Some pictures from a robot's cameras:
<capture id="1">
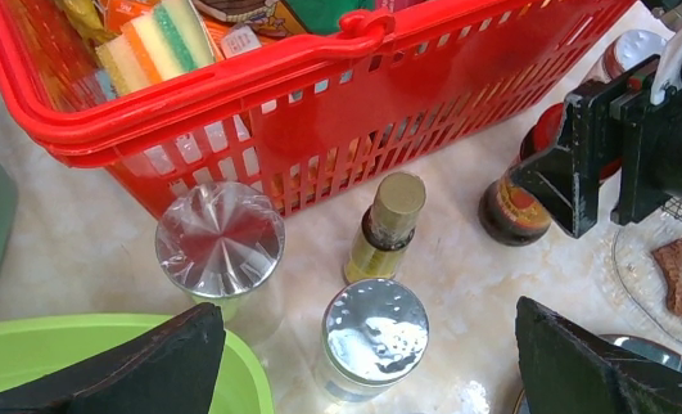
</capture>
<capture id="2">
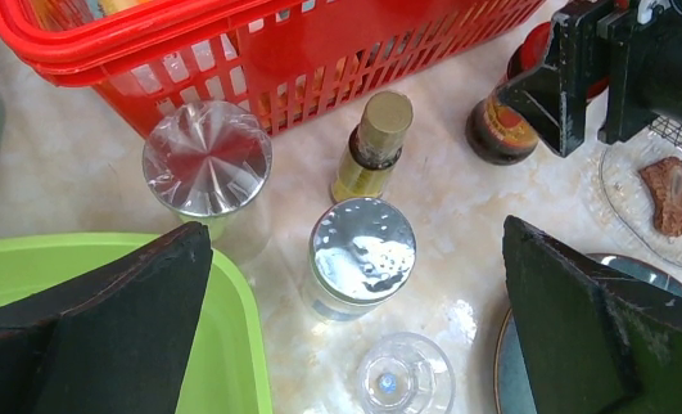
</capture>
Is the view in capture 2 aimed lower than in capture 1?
Yes.
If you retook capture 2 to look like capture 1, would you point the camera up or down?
Up.
